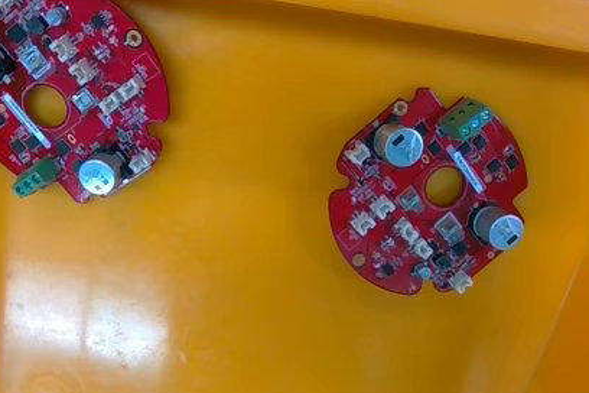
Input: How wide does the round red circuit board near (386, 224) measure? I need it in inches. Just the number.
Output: 4
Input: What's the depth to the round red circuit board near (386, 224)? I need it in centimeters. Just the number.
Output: 25
